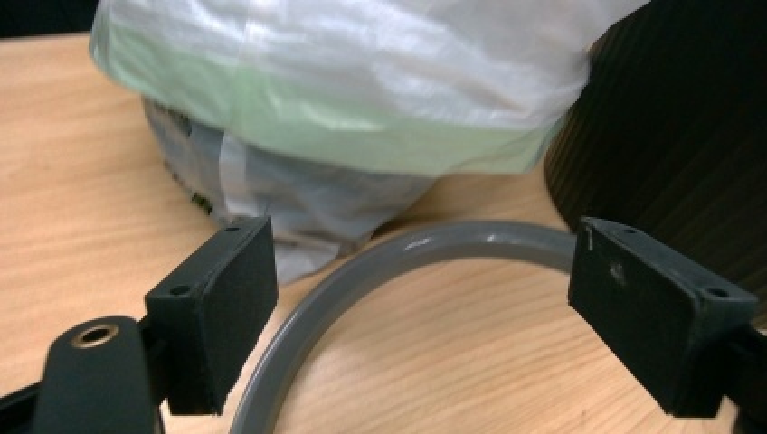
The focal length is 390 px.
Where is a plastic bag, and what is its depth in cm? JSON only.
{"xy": [395, 85], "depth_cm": 13.5}
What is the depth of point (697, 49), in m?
0.16
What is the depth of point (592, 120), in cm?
22.3
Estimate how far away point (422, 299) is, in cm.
21.1
